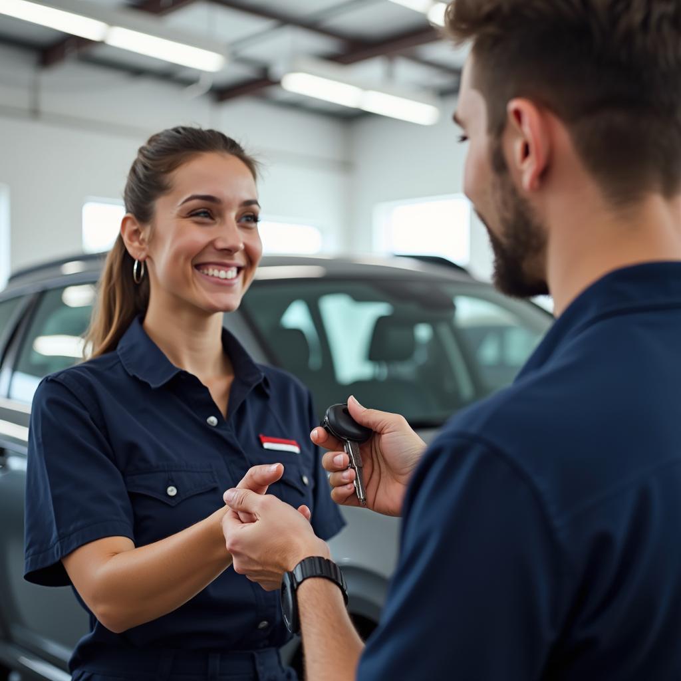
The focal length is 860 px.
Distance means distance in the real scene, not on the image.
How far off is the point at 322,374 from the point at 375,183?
408 inches

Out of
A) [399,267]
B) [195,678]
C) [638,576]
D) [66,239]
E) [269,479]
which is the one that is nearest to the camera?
[638,576]

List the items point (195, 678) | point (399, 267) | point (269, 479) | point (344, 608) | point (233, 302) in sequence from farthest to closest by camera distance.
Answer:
point (399, 267) > point (233, 302) > point (195, 678) > point (269, 479) > point (344, 608)

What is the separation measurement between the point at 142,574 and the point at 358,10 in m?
8.18

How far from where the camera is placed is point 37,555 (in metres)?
1.51

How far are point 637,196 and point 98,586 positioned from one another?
3.57ft

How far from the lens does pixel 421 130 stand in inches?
475

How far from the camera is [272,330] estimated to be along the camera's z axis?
263 centimetres

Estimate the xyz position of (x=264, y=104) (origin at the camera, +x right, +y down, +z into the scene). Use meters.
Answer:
(-1.06, -3.31, 12.05)

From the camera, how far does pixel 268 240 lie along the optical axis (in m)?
12.3

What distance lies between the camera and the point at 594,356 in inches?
30.0

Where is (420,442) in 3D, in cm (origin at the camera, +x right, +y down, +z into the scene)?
(13, 16, 139)

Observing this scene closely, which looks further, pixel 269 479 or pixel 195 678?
pixel 195 678

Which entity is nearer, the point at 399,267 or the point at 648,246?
the point at 648,246

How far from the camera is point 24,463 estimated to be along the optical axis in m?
2.65

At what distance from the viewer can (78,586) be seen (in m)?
1.50

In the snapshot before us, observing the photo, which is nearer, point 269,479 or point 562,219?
point 562,219

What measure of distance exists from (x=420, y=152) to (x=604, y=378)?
11695mm

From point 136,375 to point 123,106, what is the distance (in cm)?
979

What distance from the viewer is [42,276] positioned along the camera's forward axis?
321 cm

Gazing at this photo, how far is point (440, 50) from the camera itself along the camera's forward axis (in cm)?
981

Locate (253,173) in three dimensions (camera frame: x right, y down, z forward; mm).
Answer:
(-197, -379, 1954)

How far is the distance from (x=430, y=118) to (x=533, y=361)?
829 centimetres
